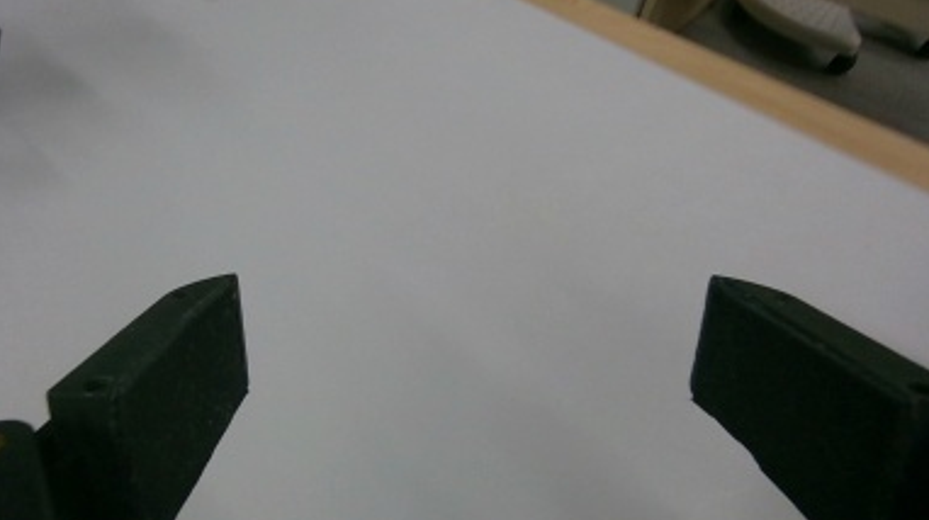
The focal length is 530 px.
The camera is 20 cm above the table.
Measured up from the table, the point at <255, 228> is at 0 cm.
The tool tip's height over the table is 11 cm.
